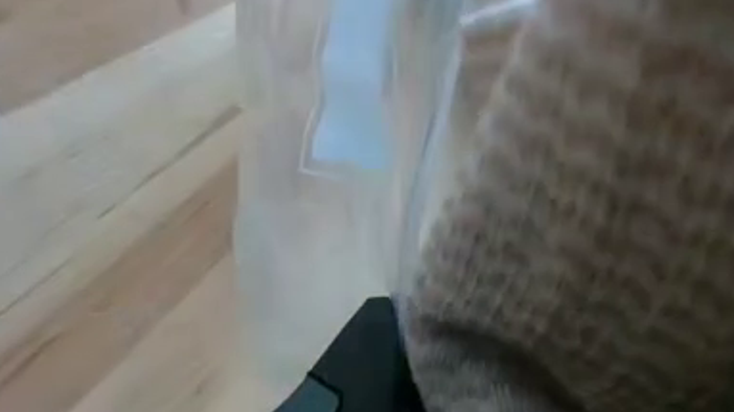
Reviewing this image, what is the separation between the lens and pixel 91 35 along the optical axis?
0.711ft

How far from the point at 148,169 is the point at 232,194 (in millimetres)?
43

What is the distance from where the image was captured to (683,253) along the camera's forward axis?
6.9 cm

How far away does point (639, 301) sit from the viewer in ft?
0.235

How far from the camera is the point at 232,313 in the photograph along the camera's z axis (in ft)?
0.828

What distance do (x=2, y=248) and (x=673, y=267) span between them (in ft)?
0.596

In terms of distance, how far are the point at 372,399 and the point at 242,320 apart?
19.8 centimetres

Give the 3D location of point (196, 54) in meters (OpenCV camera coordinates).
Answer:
(-0.072, -0.063, 0.257)

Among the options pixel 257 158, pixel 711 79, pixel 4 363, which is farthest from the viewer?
pixel 257 158

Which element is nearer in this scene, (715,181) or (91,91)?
(715,181)

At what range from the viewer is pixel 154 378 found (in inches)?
8.53

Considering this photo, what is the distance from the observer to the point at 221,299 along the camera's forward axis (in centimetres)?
24.9

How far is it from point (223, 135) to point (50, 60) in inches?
3.06

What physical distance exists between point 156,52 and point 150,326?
10.6 centimetres

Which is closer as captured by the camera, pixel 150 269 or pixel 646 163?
pixel 646 163

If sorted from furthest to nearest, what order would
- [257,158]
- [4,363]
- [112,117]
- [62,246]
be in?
[257,158] > [112,117] > [62,246] > [4,363]

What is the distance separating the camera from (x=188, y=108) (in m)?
0.249

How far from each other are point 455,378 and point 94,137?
180mm

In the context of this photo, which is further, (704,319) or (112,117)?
(112,117)

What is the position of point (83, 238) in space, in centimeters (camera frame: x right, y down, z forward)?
(-9.5, 1.1, 20.2)

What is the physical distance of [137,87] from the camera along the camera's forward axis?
0.755 ft

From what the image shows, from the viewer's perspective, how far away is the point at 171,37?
9.73 inches

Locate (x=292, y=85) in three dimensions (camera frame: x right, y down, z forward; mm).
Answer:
(-37, -59, 305)
